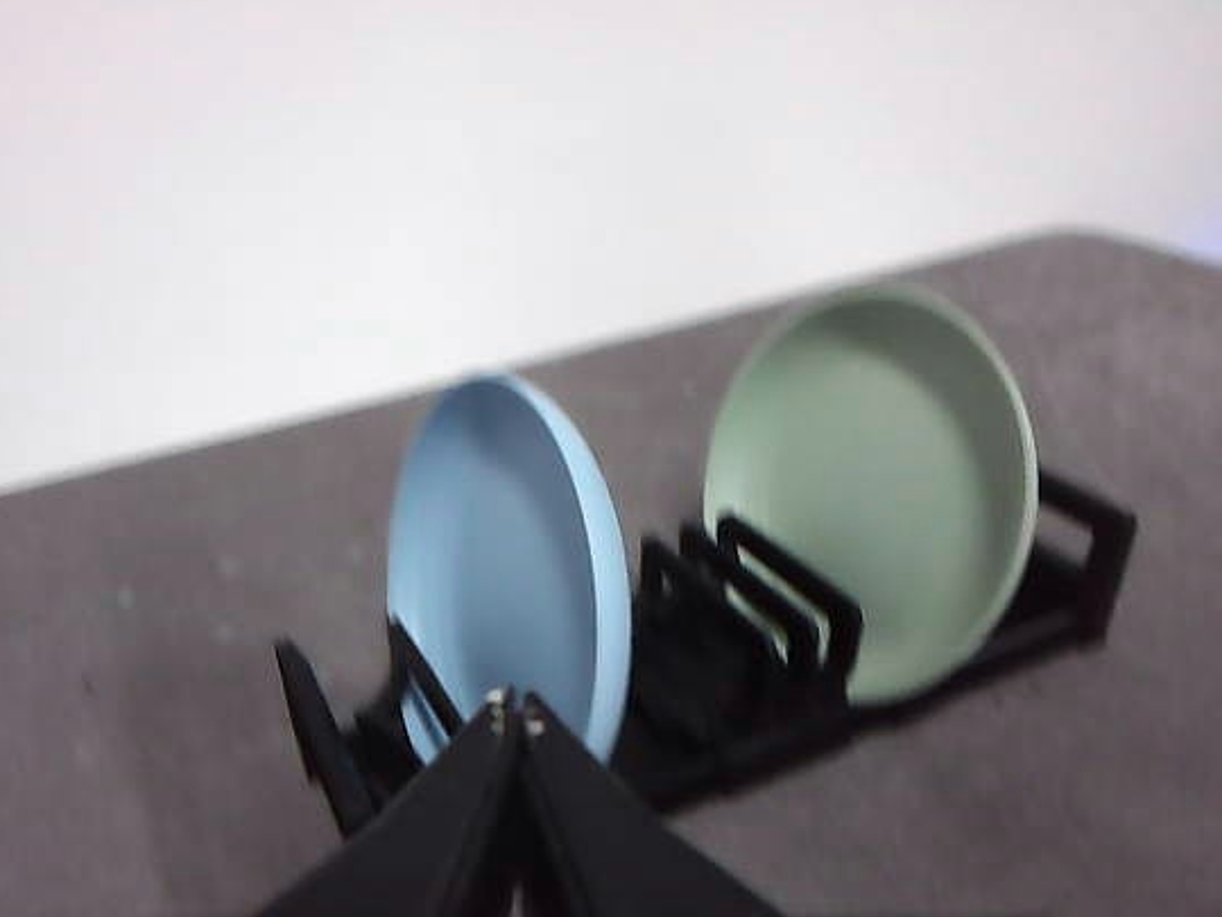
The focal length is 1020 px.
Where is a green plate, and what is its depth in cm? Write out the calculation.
Pixel: (872, 444)
Edges: (771, 336), (1000, 617)
Apparent size = sqrt((1000 - 771)**2 + (617 - 336)**2) = 362 px
True size ~ 18.3 cm
Distance from the camera = focal length * true size / apparent size = 1020 * 18.3 / 362 = 51.6 cm
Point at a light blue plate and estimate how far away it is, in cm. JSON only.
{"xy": [505, 542], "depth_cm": 45.2}
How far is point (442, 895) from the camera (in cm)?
8.3
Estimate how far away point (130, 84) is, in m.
0.677
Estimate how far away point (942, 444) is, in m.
0.485
